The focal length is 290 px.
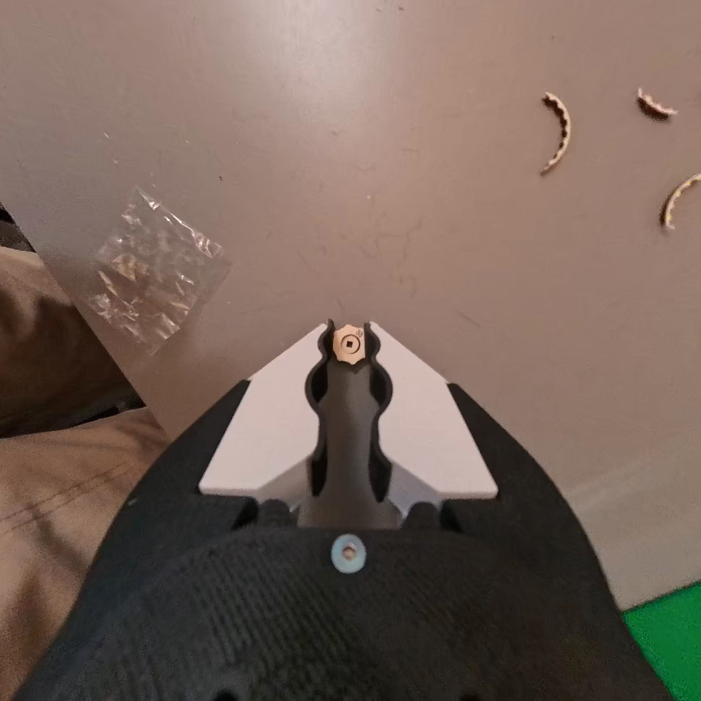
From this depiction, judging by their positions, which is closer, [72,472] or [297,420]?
[297,420]

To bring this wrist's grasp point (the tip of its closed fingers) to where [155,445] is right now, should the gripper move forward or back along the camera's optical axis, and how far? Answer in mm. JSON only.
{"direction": "forward", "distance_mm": 48}

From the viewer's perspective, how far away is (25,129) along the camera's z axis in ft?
0.503

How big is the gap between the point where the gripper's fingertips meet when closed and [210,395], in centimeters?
9.0

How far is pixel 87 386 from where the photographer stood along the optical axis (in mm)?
283

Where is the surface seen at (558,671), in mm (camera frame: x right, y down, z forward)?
(27, 42, 39)

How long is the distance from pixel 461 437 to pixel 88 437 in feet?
0.754

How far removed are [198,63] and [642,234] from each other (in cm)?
23.1

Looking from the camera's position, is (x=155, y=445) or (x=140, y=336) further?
(x=155, y=445)

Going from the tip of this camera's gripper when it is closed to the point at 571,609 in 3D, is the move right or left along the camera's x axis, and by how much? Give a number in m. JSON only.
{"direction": "right", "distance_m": 0.033}

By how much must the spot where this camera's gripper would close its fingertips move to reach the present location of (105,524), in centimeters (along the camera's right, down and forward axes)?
(-13.0, 10.7, 0.3)

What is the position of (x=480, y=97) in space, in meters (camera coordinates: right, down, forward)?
(0.061, -0.119, 0.138)

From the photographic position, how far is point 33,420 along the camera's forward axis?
250 mm

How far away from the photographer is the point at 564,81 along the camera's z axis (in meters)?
0.135

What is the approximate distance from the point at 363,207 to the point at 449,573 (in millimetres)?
148

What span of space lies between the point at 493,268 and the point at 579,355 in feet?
0.206

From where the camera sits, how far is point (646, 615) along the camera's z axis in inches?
6.24

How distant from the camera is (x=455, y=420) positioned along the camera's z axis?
0.081 meters

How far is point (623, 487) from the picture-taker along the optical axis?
0.517 ft

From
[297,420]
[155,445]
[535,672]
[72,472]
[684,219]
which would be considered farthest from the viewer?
[155,445]

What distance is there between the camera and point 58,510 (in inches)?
5.77

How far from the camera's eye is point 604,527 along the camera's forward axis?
0.528 ft

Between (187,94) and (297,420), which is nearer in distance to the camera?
(297,420)

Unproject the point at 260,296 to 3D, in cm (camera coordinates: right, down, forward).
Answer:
(-4.8, -2.9, 15.8)

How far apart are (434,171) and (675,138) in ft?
0.357

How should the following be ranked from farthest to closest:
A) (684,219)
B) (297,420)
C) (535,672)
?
(684,219)
(297,420)
(535,672)

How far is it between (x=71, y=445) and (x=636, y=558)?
33.2 cm
